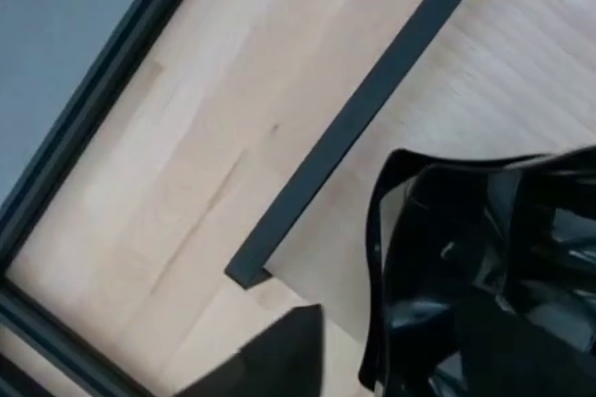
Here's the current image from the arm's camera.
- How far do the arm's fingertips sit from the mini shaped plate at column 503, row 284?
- Around 3.9 cm.
